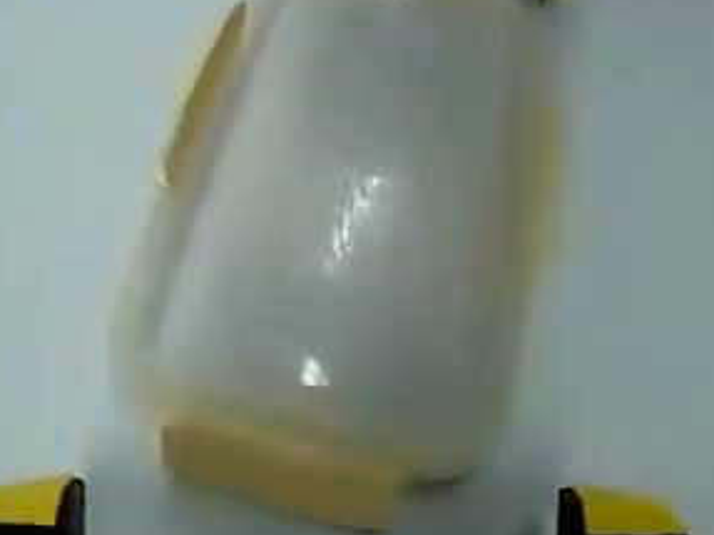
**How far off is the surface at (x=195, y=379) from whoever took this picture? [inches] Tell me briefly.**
5 inches, roughly.

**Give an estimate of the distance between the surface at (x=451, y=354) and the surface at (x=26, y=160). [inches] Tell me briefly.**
roughly 6 inches

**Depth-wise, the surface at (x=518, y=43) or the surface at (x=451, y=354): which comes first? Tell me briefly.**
Going with the surface at (x=451, y=354).

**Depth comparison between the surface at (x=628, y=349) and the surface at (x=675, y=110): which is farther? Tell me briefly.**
Farther: the surface at (x=675, y=110)

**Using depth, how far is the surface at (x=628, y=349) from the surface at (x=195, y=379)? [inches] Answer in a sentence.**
I'd say 5 inches.

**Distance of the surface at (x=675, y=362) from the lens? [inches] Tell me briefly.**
Roughly 6 inches.

